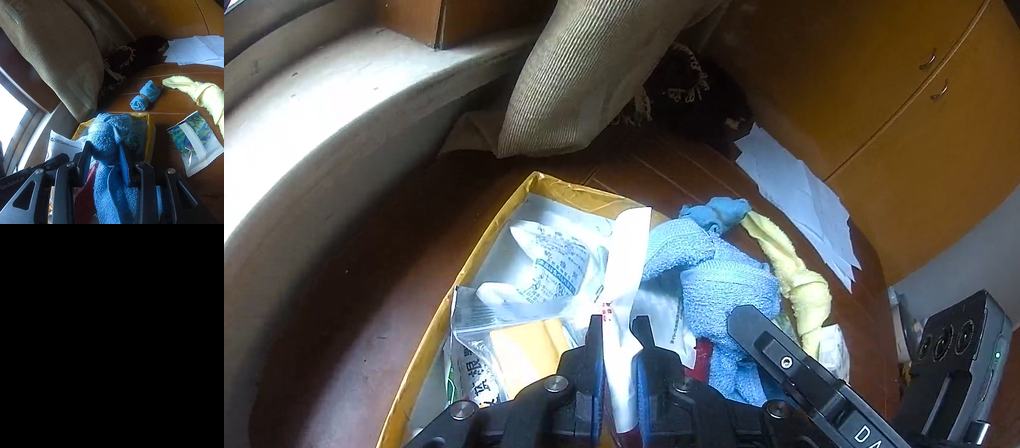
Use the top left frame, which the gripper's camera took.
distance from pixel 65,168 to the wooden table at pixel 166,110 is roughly 19.2 cm
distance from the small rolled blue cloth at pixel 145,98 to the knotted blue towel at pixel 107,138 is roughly 13.2 cm
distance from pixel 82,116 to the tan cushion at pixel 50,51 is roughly 19.5 cm
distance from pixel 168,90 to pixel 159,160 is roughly 15.3 cm
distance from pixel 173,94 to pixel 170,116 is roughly 5.7 cm
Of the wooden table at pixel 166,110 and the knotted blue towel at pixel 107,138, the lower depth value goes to the knotted blue towel.
